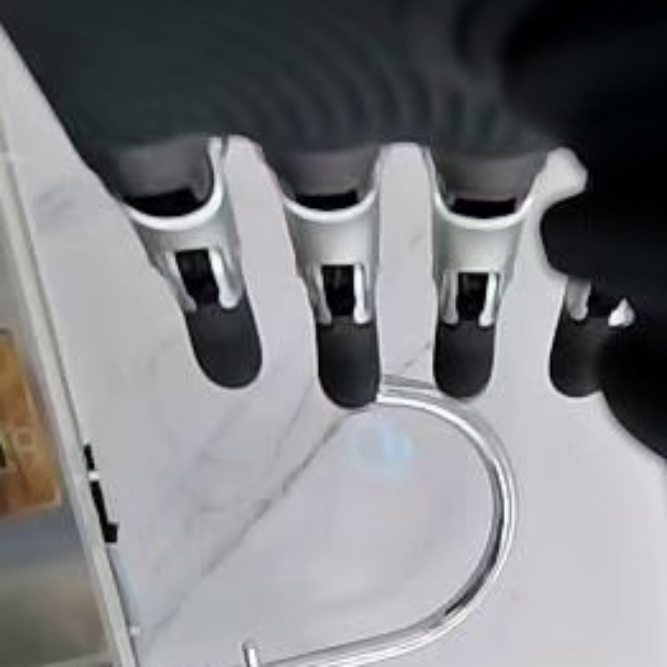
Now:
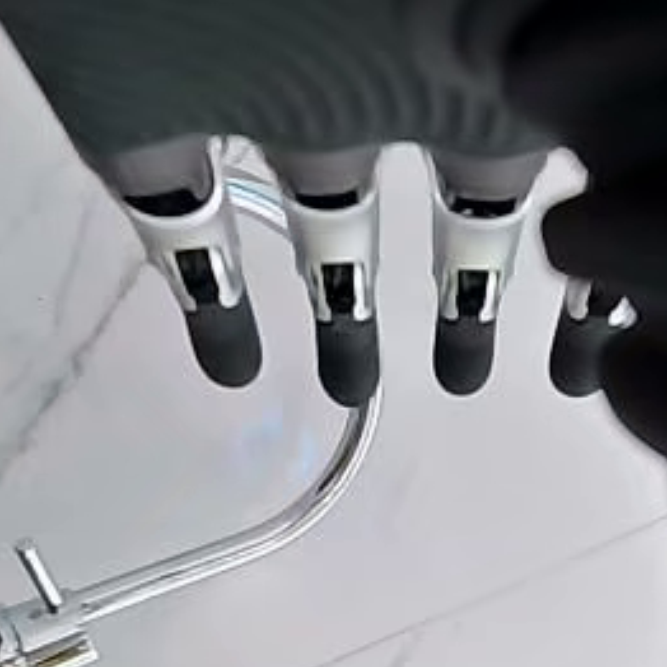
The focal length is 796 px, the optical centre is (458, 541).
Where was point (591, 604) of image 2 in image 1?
out of view
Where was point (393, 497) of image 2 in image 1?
[506, 610]
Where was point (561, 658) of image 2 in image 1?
out of view
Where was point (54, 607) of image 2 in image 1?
out of view
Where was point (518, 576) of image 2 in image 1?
out of view
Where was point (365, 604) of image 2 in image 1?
out of view
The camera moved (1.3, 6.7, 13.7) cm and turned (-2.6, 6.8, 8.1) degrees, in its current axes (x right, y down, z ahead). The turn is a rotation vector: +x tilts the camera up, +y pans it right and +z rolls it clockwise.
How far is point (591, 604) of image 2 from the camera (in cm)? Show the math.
Same point in image 1: out of view, so can't triangulate
Depth by eye ≈ 74.7 cm
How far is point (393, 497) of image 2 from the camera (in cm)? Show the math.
Same point in image 1: (506, 610)
Lens distortion: small
Without the rotation = (506, 610) rotated by (2.6, -6.8, -8.1) degrees = (418, 573)
Disparity in y = 573 - 497 = 76 px
Pixels from centre = 573 - 541 = 32 px
Depth = (focal length * move down - pixels from centre * move ahead) / disparity = (796 * 6.7 - 32 * 13.7) / 76 = (5333.2 - 438.4) / 76 = 4894.8 / 76 = 64.4 cm
